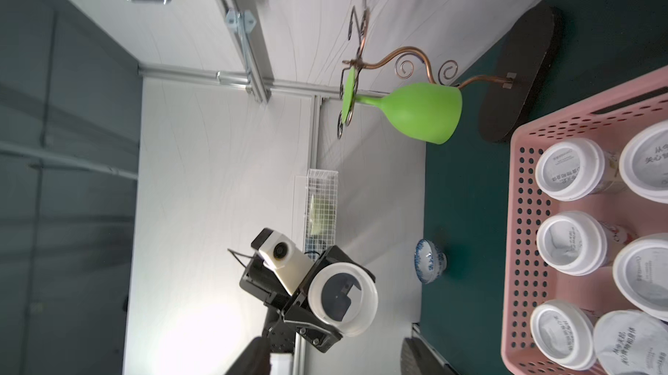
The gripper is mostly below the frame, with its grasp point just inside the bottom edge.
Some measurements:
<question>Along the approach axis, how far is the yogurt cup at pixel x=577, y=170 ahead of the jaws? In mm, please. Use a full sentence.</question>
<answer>Projected onto the approach axis, the distance from the fingertips to the yogurt cup at pixel x=577, y=170 comes to 213 millimeters.</answer>
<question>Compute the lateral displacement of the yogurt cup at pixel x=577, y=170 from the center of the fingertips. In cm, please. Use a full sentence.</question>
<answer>The TCP must translate sideways to align with the yogurt cup at pixel x=577, y=170, by 28 centimeters to the right.</answer>
